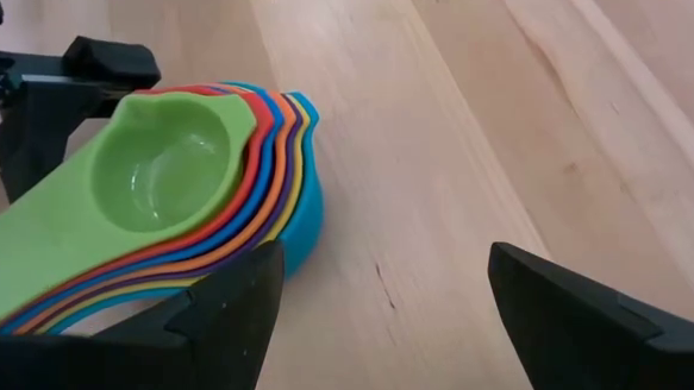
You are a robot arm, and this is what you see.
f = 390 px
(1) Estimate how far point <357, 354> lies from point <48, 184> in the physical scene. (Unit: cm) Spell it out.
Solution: thirteen centimetres
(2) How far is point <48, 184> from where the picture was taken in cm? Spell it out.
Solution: thirteen centimetres
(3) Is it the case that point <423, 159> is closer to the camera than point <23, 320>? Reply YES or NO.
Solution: NO
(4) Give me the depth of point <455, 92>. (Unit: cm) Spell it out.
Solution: twenty centimetres
